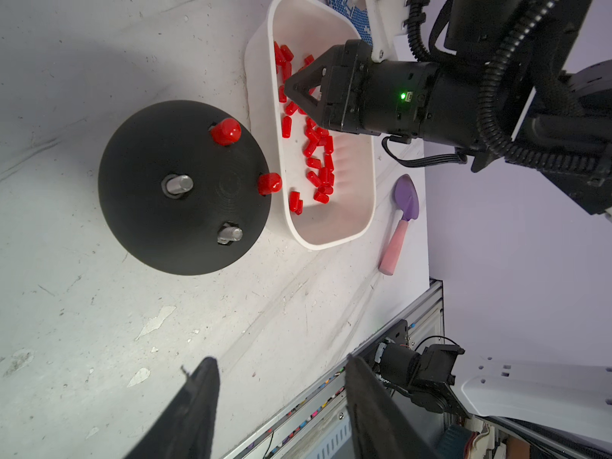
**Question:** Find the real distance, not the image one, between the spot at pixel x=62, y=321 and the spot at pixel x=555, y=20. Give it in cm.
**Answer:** It comes to 37.2 cm.

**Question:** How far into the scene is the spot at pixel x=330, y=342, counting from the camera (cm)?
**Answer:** About 40.8 cm.

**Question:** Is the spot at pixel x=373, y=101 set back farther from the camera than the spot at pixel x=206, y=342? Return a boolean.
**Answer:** False

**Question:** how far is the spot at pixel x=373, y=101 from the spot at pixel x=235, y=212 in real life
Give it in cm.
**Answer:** Close to 15.7 cm.

